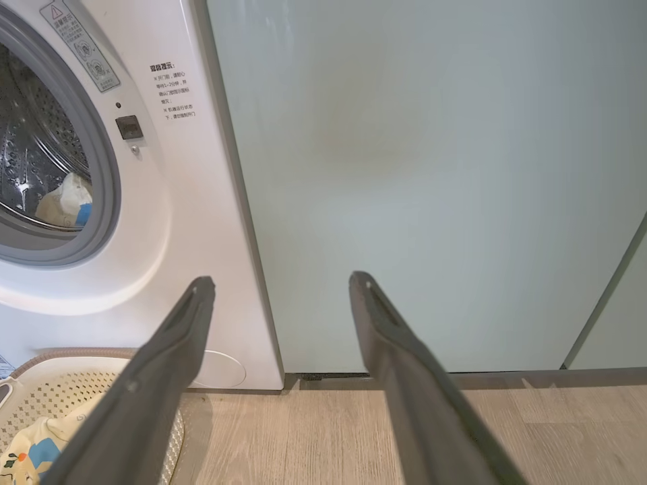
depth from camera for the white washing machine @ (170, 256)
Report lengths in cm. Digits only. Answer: 39.2
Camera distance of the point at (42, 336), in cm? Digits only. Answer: 49.6
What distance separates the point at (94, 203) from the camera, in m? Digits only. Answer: 0.370
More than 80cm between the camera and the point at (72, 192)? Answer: nope
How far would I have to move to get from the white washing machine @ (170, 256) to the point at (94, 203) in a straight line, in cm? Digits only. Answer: 11.3
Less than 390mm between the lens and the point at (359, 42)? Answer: yep
